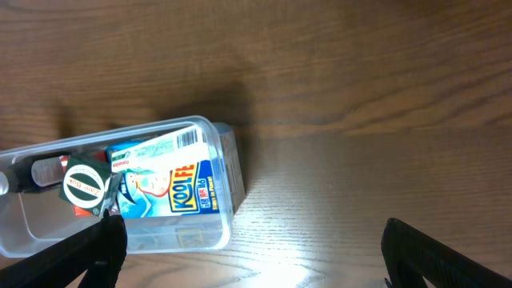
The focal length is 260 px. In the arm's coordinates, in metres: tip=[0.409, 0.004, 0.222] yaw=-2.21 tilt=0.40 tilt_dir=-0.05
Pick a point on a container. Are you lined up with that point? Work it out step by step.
Container: at (40, 221)
Going straight down, the gripper lands at: (297, 153)
Error right in the image ~ -0.354 m
Error up in the image ~ -0.104 m
Image right, in the arm's axes = (cos(yaw), sin(yaw)) = (cos(-2.21), sin(-2.21)) = (-0.597, -0.803)
Image up, in the arm's axes = (-sin(yaw), cos(yaw)) = (0.803, -0.597)
Move = error right * image right + error up * image up = -0.354 * (-0.597, -0.803) + (-0.104) * (0.803, -0.597) = (0.128, 0.346) m
Target = tip + move = (0.409, 0.004) + (0.128, 0.346) = (0.537, 0.350) m
Length of the move = sqrt(0.128**2 + 0.346**2) = 0.369 m
Lined up (within 0.02 m)? 0.369 >= 0.02, so no
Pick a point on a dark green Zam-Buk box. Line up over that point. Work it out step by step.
Dark green Zam-Buk box: at (90, 188)
Going straight down, the gripper lands at: (297, 153)
Error right in the image ~ -0.250 m
Error up in the image ~ -0.045 m
Image right, in the arm's axes = (cos(yaw), sin(yaw)) = (cos(-2.21), sin(-2.21)) = (-0.597, -0.803)
Image up, in the arm's axes = (-sin(yaw), cos(yaw)) = (0.803, -0.597)
Move = error right * image right + error up * image up = -0.250 * (-0.597, -0.803) + (-0.045) * (0.803, -0.597) = (0.113, 0.228) m
Target = tip + move = (0.409, 0.004) + (0.113, 0.228) = (0.522, 0.232) m
Length of the move = sqrt(0.113**2 + 0.228**2) = 0.254 m
Lined up already (within 0.02 m)? 0.254 >= 0.02, so no
